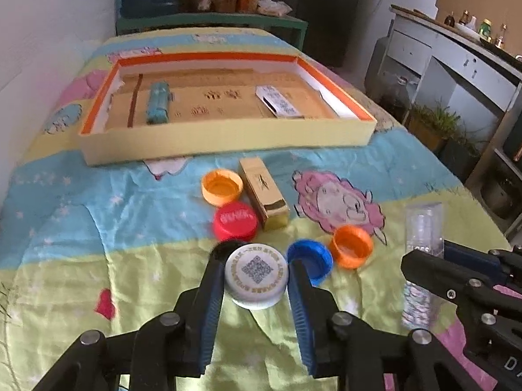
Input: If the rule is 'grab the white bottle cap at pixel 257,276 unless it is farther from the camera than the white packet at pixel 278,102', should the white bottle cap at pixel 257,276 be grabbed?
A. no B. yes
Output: B
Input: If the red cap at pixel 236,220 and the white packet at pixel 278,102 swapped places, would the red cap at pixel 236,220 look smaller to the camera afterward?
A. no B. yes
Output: B
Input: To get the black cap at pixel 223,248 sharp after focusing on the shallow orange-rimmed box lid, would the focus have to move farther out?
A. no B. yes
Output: A
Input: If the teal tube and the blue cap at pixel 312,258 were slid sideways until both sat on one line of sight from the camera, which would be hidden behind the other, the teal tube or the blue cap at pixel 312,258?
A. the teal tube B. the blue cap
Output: A
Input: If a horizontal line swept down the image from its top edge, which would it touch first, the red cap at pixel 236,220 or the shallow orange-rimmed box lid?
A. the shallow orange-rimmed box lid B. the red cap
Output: A
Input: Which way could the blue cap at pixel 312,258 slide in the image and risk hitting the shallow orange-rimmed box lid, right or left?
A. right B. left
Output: B
